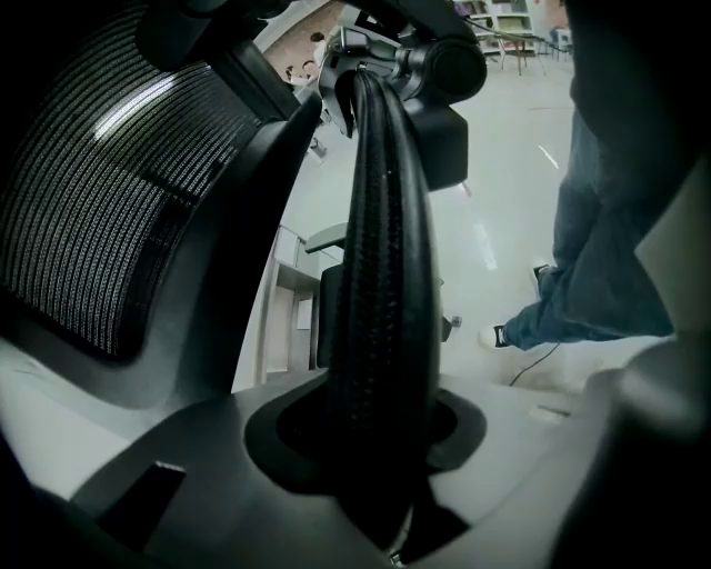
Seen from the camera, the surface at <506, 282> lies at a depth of 78.9cm.
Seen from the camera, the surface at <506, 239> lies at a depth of 84.0cm.
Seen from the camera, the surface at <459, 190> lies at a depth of 109.7cm.
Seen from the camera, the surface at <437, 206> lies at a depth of 116.1cm.
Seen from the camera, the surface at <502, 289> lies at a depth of 79.2cm.
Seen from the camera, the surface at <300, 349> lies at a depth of 103.0cm.
